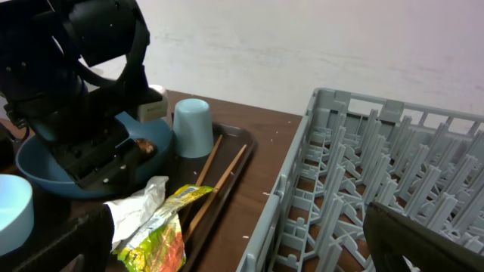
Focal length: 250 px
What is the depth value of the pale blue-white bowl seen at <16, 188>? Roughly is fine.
0.27 m.
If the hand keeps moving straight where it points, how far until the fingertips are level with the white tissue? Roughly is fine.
Roughly 0.14 m.
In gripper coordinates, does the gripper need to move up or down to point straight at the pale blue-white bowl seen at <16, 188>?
To aim directly at the pale blue-white bowl seen at <16, 188>, the end effector must shift, in its own frame, down.
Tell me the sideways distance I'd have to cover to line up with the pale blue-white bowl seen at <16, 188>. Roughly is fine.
For the pale blue-white bowl seen at <16, 188>: 0.25 m to the left.
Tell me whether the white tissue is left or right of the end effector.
The white tissue? left.
